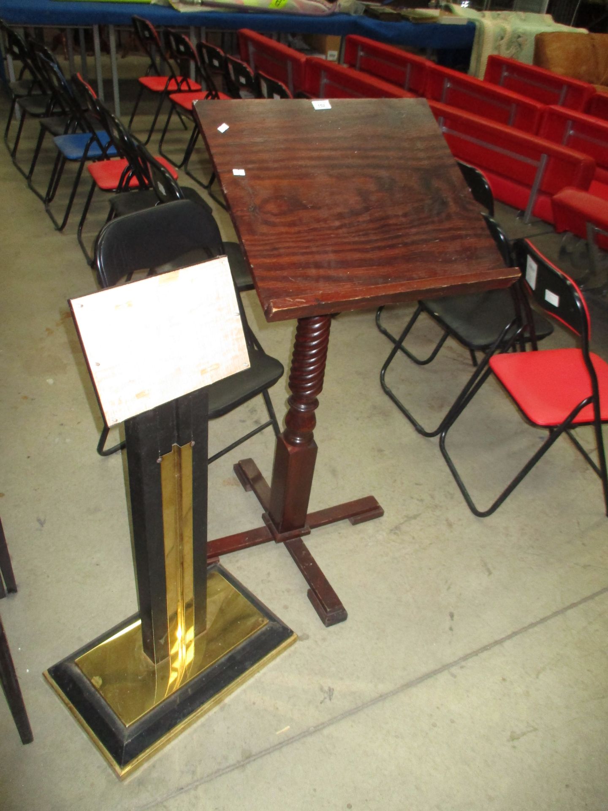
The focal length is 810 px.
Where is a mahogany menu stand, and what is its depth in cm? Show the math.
Position in the image: (336, 257)
Edge pixels: (324, 622), (356, 99)
Size in the image = √((356 - 324)² + (622 - 99)²) = 524 px
True size ≈ 95.5 cm
Distance from the camera = focal length · true size / size in the image = 810 · 95.5 / 524 = 147.6 cm
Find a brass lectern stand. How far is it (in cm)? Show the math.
Position in the image: (166, 517)
Edge pixels: (158, 749), (170, 274)
Size in the image = √((170 - 158)² + (749 - 274)²) = 475 px
True size ≈ 78.8 cm
Distance from the camera = focal length · true size / size in the image = 810 · 78.8 / 475 = 134.4 cm
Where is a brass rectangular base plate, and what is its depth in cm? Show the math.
Position in the image: (166, 687)
Edge pixels: (79, 721), (275, 616)
Size in the image = √((275 - 79)² + (721 - 616)²) = 222 px
True size ≈ 41.2 cm
Distance from the camera = focal length · true size / size in the image = 810 · 41.2 / 222 = 150.3 cm
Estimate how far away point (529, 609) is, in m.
1.744
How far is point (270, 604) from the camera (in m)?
1.685
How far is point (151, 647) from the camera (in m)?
1.473
